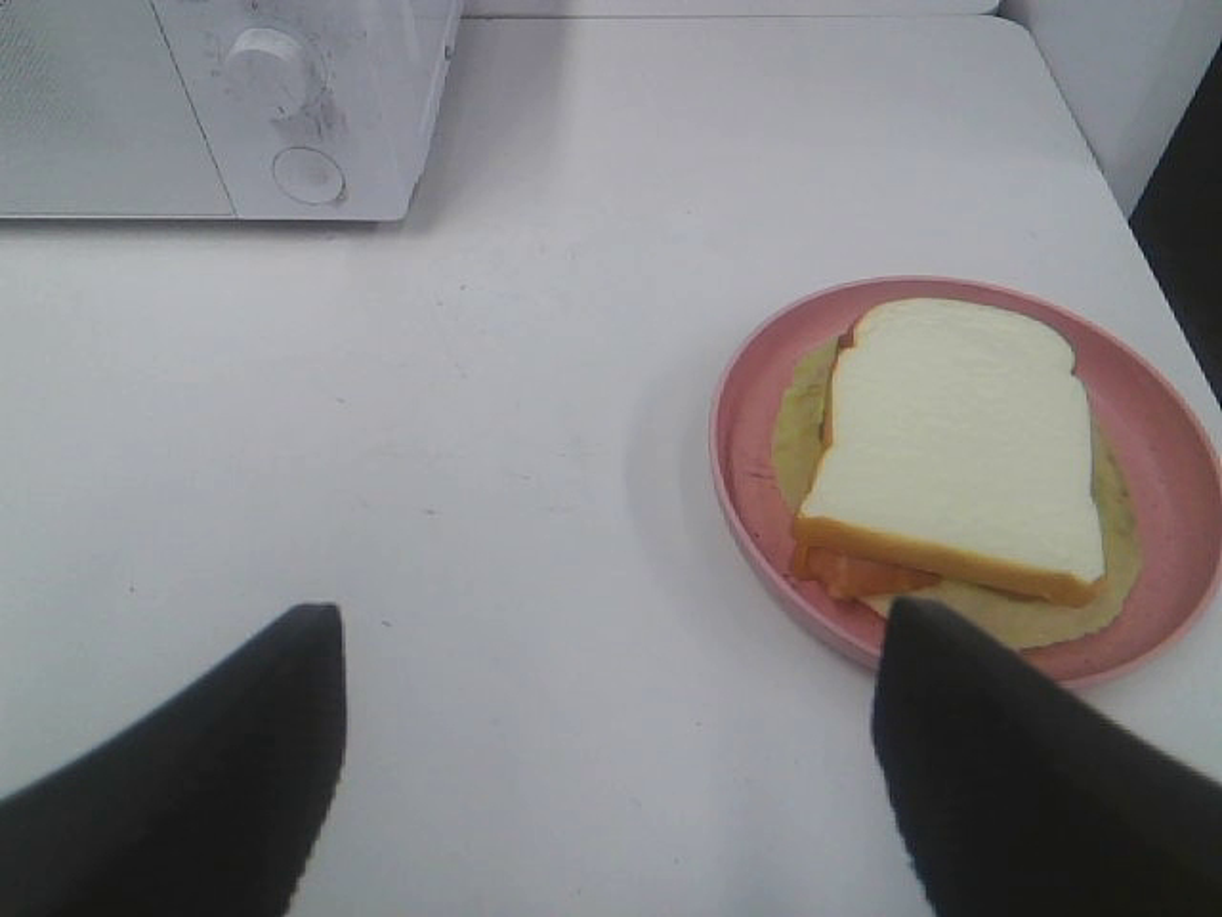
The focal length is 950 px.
Planning a pinch grasp on the round button near (308, 172): how wide is it?
(A) 1.9 cm (B) 3.6 cm
-> B
Please determine how far apart the pink plate near (1165, 449) and the round button near (308, 172) are.
(A) 86.5 cm (B) 42.8 cm
-> B
Order the pink plate and the round button near (308, 172) by distance to the camera: which is closest?
(A) the round button (B) the pink plate
-> B
